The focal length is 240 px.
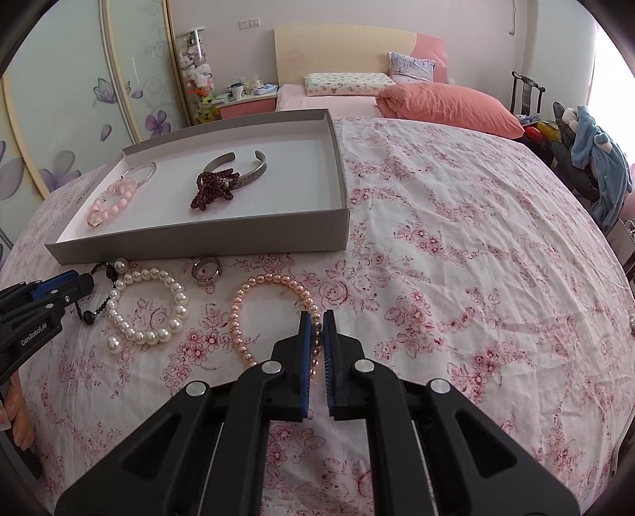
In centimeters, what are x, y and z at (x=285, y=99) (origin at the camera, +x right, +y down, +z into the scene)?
(-21.0, -104.6, 137.4)

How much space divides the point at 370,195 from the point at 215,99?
6.698 ft

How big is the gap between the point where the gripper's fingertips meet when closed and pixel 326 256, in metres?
0.05

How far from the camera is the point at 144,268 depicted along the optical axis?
15.5cm

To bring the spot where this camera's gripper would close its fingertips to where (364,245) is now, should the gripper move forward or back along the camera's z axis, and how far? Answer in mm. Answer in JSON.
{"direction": "forward", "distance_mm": 33}

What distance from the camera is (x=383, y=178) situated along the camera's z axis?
21.4 cm

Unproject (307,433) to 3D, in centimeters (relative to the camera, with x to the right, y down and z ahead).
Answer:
(-0.4, 8.1, 9.1)

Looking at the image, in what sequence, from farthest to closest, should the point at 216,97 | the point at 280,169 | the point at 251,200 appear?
the point at 216,97 > the point at 280,169 > the point at 251,200

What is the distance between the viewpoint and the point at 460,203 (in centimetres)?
19.2

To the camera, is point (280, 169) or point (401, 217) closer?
point (401, 217)

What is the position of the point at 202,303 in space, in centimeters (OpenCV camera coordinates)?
(-7.1, 2.8, 13.9)

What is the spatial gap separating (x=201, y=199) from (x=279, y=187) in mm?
70

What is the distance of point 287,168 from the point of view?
22.8 cm

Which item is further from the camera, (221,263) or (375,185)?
(375,185)

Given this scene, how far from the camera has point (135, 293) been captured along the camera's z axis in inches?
5.64

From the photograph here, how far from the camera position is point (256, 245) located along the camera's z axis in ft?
0.50

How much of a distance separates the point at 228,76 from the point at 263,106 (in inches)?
21.63

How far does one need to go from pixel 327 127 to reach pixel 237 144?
0.372ft

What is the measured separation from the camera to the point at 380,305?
134mm

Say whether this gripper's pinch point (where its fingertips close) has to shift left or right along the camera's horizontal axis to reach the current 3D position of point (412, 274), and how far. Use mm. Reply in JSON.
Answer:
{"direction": "right", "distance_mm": 59}

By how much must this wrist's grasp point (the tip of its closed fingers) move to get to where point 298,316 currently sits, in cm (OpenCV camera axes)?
(-1.1, -0.4, 0.3)

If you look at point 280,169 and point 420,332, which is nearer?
point 420,332

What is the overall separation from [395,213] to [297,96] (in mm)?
1622

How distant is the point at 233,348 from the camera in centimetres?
12.0

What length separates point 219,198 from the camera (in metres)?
0.20

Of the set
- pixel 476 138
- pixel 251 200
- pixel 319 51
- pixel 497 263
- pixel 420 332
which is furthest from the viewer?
pixel 319 51

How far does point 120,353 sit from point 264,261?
4.78 inches
